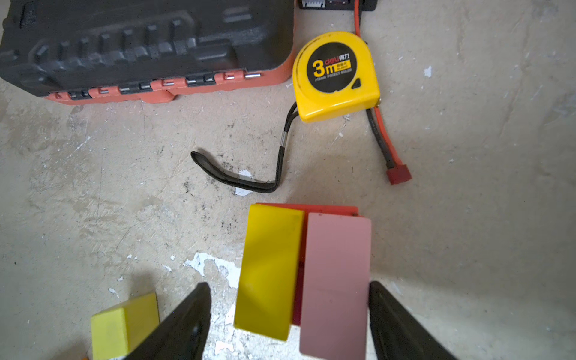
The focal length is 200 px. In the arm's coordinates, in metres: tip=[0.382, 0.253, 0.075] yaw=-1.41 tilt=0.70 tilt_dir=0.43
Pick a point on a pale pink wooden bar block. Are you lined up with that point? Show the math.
Pale pink wooden bar block: pixel (334, 286)
Where the gripper would land if lowered straight down: (286, 292)
Error right in the image: about 0.022 m
Error up in the image: about 0.004 m
Image right, in the arm's axes = (cos(yaw), sin(yaw)) = (cos(-1.41), sin(-1.41)) = (0.160, -0.987)
Image up, in the arm's axes = (-sin(yaw), cos(yaw)) = (0.987, 0.160)
Move = error right * image right + error up * image up = 0.022 * (0.160, -0.987) + 0.004 * (0.987, 0.160) = (0.007, -0.021) m
New position = tip + move = (0.382, 0.253) + (0.007, -0.021) = (0.389, 0.232) m
Distance to move = sqrt(0.007^2 + (-0.021)^2) = 0.022 m
Lined up (within 0.02 m)? 0.022 >= 0.02, so no
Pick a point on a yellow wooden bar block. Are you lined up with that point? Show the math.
Yellow wooden bar block: pixel (267, 271)
Where the gripper would land if lowered straight down: (286, 292)
Error right in the image: about -0.010 m
Error up in the image: about 0.009 m
Image right, in the arm's axes = (cos(yaw), sin(yaw)) = (cos(-1.41), sin(-1.41)) = (0.160, -0.987)
Image up, in the arm's axes = (-sin(yaw), cos(yaw)) = (0.987, 0.160)
Move = error right * image right + error up * image up = -0.010 * (0.160, -0.987) + 0.009 * (0.987, 0.160) = (0.007, 0.011) m
New position = tip + move = (0.382, 0.253) + (0.007, 0.011) = (0.389, 0.264) m
Distance to move = sqrt(0.007^2 + 0.011^2) = 0.013 m
Lined up (within 0.02 m)? 0.013 < 0.02, so yes
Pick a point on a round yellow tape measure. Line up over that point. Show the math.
Round yellow tape measure: pixel (334, 78)
Where the gripper would land if lowered straight down: (286, 292)
Error right in the image: about 0.029 m
Error up in the image: about 0.124 m
Image right, in the arm's axes = (cos(yaw), sin(yaw)) = (cos(-1.41), sin(-1.41)) = (0.160, -0.987)
Image up, in the arm's axes = (-sin(yaw), cos(yaw)) = (0.987, 0.160)
Move = error right * image right + error up * image up = 0.029 * (0.160, -0.987) + 0.124 * (0.987, 0.160) = (0.127, -0.009) m
New position = tip + move = (0.382, 0.253) + (0.127, -0.009) = (0.509, 0.244) m
Distance to move = sqrt(0.127^2 + (-0.009)^2) = 0.127 m
Lined up before the move (within 0.02 m)? 0.127 >= 0.02, so no
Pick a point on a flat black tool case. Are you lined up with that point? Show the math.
Flat black tool case: pixel (139, 43)
Where the gripper would land if lowered straight down: (286, 292)
Error right in the image: about -0.104 m
Error up in the image: about 0.147 m
Image right, in the arm's axes = (cos(yaw), sin(yaw)) = (cos(-1.41), sin(-1.41)) = (0.160, -0.987)
Image up, in the arm's axes = (-sin(yaw), cos(yaw)) = (0.987, 0.160)
Move = error right * image right + error up * image up = -0.104 * (0.160, -0.987) + 0.147 * (0.987, 0.160) = (0.128, 0.126) m
New position = tip + move = (0.382, 0.253) + (0.128, 0.126) = (0.510, 0.379) m
Distance to move = sqrt(0.128^2 + 0.126^2) = 0.180 m
Lined up (within 0.02 m)? 0.180 >= 0.02, so no
